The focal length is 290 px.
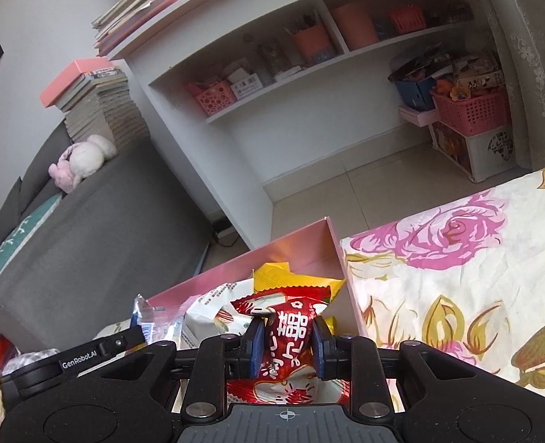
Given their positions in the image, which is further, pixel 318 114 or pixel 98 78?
pixel 318 114

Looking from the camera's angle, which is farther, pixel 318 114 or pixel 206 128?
pixel 318 114

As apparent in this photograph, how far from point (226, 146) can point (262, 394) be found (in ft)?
3.040

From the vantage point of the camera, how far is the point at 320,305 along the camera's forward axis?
0.424ft

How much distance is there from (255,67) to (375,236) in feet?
2.593

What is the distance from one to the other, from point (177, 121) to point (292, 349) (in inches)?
28.33

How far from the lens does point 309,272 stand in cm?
29.7

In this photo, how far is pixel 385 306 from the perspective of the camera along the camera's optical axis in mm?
222

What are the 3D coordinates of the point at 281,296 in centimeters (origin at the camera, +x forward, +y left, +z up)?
(13.2, -0.4, -3.4)

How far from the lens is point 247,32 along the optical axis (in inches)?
33.65

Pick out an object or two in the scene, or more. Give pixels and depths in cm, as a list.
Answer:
- floral tablecloth [486,275]: 18.9 cm
- red snack packet [288,327]: 11.9 cm

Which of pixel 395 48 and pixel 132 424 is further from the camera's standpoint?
pixel 395 48

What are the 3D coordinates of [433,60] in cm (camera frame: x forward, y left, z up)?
(70.5, -47.2, 50.5)

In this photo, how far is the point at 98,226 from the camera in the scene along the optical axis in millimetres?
651

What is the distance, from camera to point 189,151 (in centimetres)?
71.5

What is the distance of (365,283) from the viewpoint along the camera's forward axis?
25.2 cm

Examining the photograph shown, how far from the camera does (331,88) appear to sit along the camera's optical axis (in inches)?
38.50
